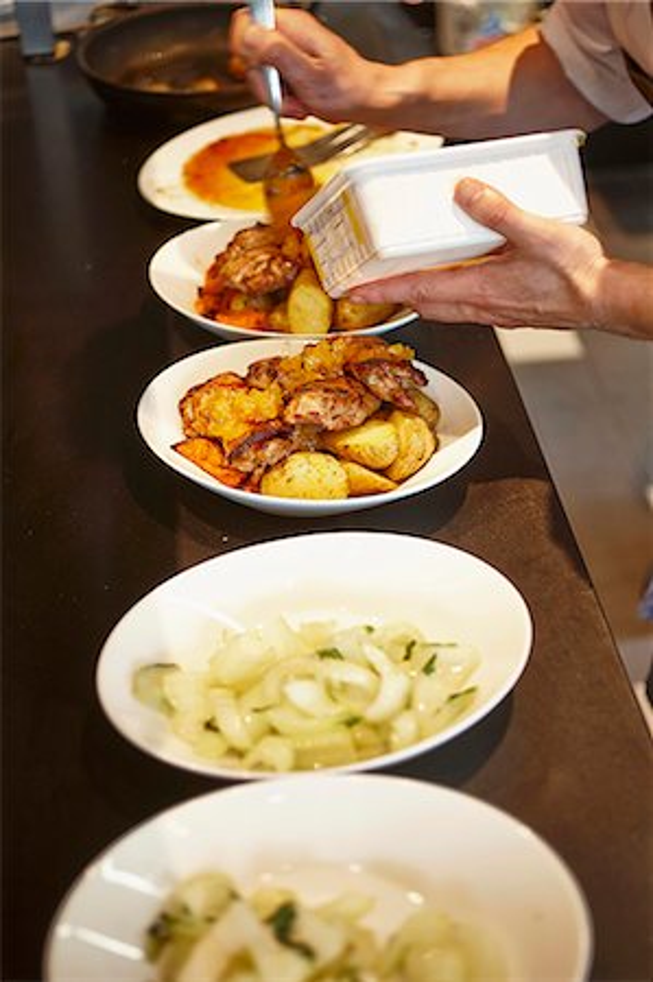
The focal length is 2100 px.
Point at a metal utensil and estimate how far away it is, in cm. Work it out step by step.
Location: (309, 151)
Endpoints: (234, 173), (378, 132)
Span in pixels = √((378 - 234)² + (173 - 132)²) = 150 px
Physical span ≈ 14.1 cm
Distance from the camera = focal length × physical span / span in pixels = 2100 × 14.1 / 150 = 197.4 cm
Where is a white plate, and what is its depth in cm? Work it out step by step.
Location: (306, 599)
Endpoints: (101, 655), (516, 594)
Span in pixels = √((516 - 101)² + (655 - 594)²) = 419 px
Physical span ≈ 26.5 cm
Distance from the camera = focal length × physical span / span in pixels = 2100 × 26.5 / 419 = 132.8 cm
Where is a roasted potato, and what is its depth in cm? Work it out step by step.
Location: (306, 476)
Endpoints: (260, 481), (346, 476)
Span in pixels = √((346 - 260)² + (481 - 476)²) = 86 px
Physical span ≈ 5.7 cm
Distance from the camera = focal length × physical span / span in pixels = 2100 × 5.7 / 86 = 139.2 cm
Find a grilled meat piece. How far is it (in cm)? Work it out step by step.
Location: (330, 404)
Endpoints: (285, 411), (378, 400)
Span in pixels = √((378 - 285)² + (411 - 400)²) = 94 px
Physical span ≈ 6.4 cm
Distance from the camera = focal length × physical span / span in pixels = 2100 × 6.4 / 94 = 143.0 cm
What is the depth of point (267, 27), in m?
1.830
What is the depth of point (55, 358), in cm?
167.2
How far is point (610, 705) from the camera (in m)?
1.274
